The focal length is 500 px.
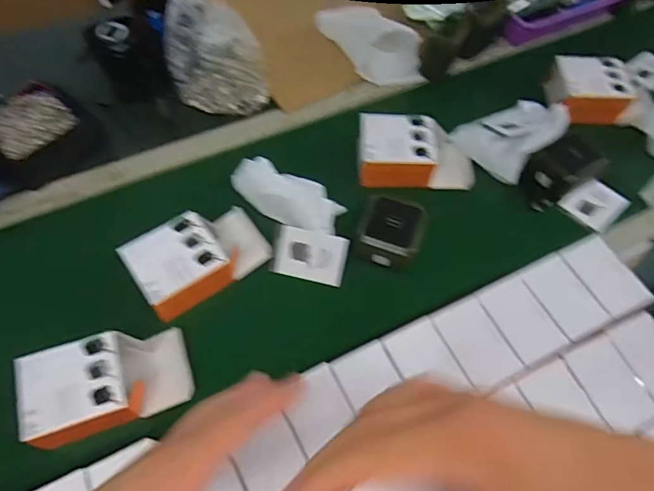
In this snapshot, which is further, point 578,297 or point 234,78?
point 234,78

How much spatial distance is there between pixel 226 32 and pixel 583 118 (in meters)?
0.679

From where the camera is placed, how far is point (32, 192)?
77.3 centimetres

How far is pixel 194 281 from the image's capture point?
2.140ft

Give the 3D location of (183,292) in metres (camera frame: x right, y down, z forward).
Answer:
(-0.189, 0.062, 0.651)

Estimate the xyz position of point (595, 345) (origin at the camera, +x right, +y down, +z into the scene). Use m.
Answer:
(0.302, 0.112, 0.558)

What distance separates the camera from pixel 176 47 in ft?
2.818

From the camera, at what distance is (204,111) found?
2.887ft

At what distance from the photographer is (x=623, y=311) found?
0.578 m

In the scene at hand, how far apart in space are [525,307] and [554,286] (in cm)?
4.9

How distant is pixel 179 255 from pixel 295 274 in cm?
16.7

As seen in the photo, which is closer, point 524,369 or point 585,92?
point 524,369

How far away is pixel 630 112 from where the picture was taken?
89.2 cm

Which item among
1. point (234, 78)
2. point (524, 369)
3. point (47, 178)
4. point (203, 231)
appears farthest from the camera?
point (234, 78)

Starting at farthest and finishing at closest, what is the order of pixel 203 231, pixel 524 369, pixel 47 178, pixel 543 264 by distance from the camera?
pixel 47 178, pixel 203 231, pixel 543 264, pixel 524 369

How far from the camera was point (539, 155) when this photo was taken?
0.804 metres

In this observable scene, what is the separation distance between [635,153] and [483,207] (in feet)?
1.087

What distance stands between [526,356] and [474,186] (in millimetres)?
340

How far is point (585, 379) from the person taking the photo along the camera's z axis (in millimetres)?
536

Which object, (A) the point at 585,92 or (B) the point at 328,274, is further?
(A) the point at 585,92

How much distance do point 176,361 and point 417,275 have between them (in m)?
0.415

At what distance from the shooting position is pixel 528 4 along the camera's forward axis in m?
0.929

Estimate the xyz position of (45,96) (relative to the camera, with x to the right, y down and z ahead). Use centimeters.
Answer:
(-44.1, -23.3, 77.5)
